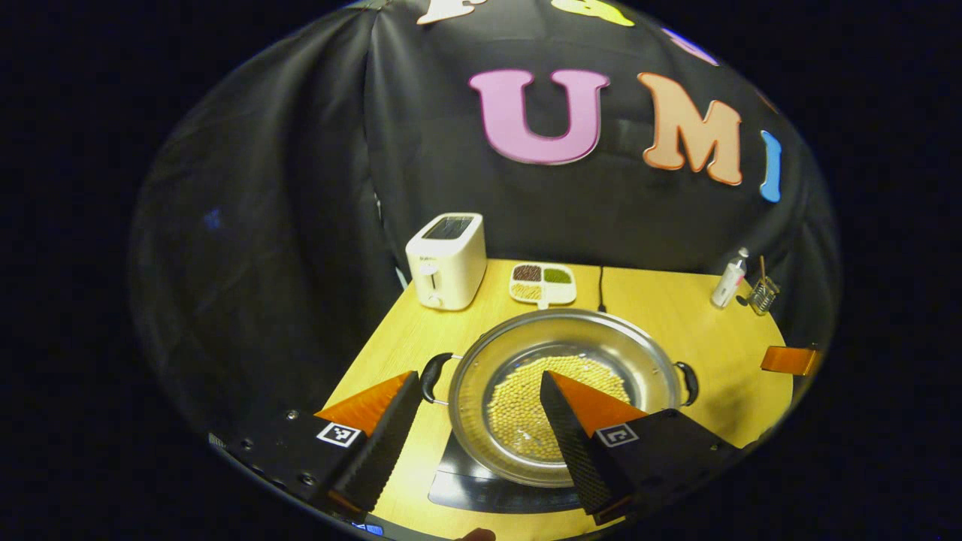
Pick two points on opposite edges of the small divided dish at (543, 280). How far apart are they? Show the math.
True size ≈ 16.4 cm
Edge pixels: (509, 285), (575, 285)
Size in the image = 575 - 509 = 66 px
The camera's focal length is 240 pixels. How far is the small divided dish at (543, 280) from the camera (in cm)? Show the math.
Distance = focal length * true size / size in the image = 240 * 16.4 / 66 = 59.6 cm
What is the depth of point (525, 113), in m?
0.419
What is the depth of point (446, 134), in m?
0.491
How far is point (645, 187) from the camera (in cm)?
45.0
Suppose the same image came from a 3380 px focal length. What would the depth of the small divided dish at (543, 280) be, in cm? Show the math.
Distance = focal length * true size / size in the image = 3380 * 16.4 / 66 = 839.9 cm
